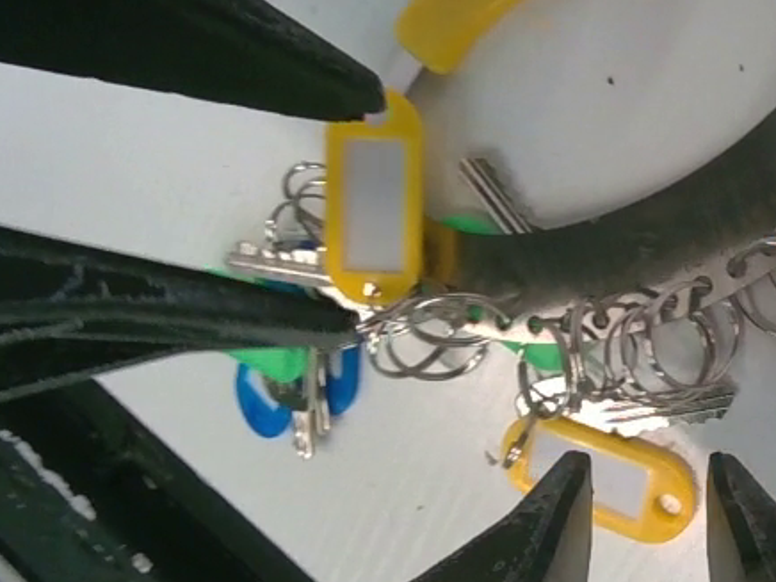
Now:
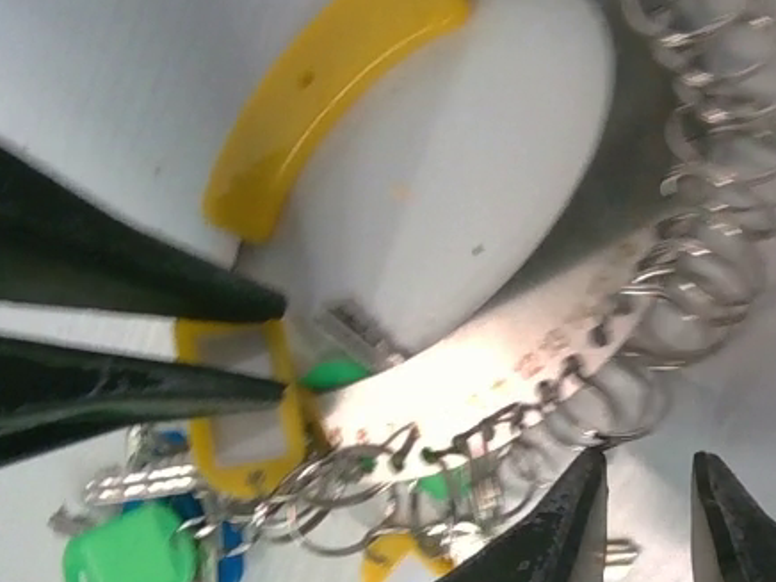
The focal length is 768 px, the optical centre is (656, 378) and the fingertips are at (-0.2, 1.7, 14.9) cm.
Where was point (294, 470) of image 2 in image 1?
[409, 299]
